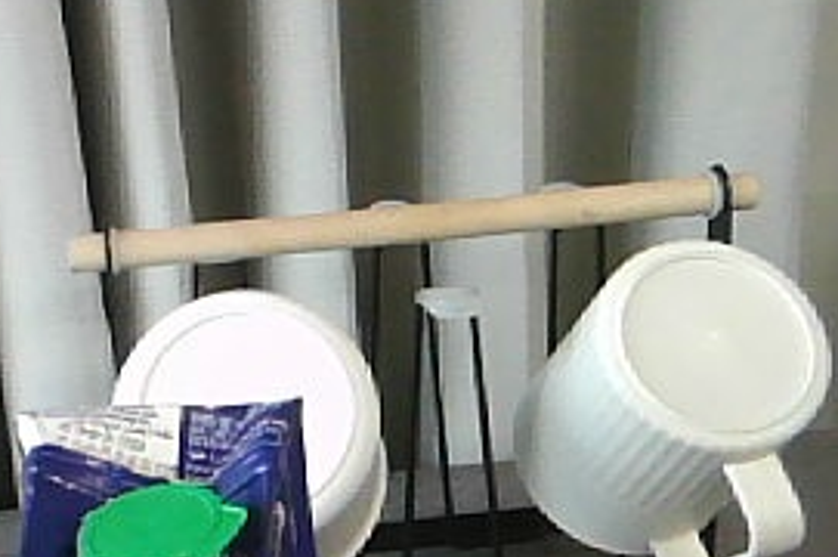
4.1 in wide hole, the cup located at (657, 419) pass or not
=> yes
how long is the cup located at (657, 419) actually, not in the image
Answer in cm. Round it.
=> 11 cm, roughly.
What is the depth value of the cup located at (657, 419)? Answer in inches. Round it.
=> It's 18 in away.
